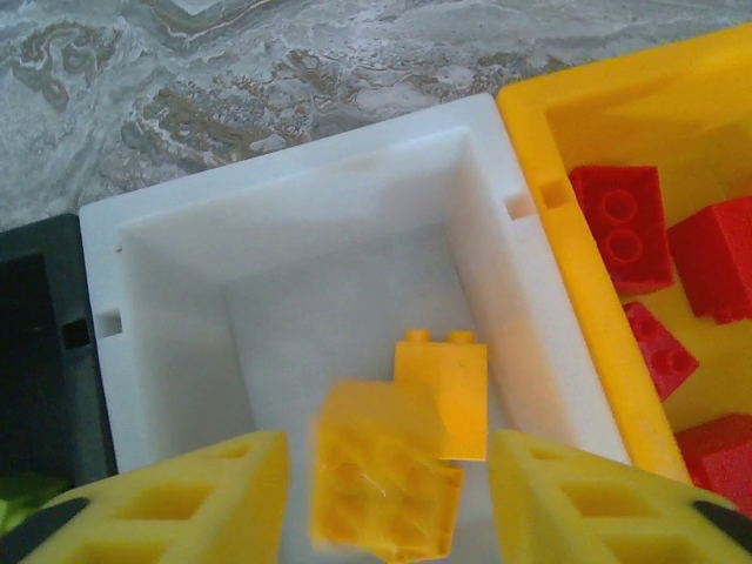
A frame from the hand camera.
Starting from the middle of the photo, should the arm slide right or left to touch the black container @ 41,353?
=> Left
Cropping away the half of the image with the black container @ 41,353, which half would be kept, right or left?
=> Right
